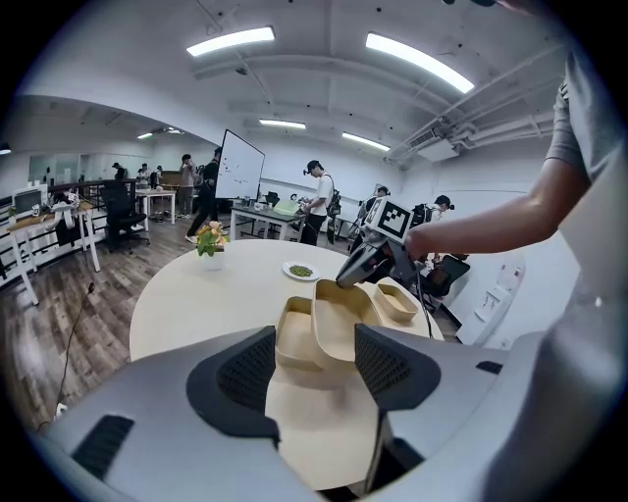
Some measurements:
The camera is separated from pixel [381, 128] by 9.5 ft.
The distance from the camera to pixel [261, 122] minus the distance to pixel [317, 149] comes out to -3.5 ft.
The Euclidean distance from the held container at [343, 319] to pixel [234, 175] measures 8.0 ft.
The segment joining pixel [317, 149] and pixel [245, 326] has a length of 17.0 ft.
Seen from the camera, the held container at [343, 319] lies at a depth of 0.9 ft.
